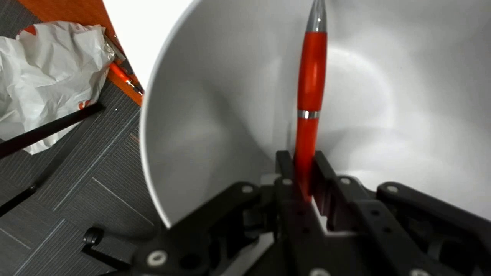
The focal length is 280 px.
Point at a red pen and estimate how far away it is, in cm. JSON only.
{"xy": [314, 50], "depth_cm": 13.3}
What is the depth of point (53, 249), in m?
1.17
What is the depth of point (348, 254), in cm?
8.7
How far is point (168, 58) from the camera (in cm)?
9.8
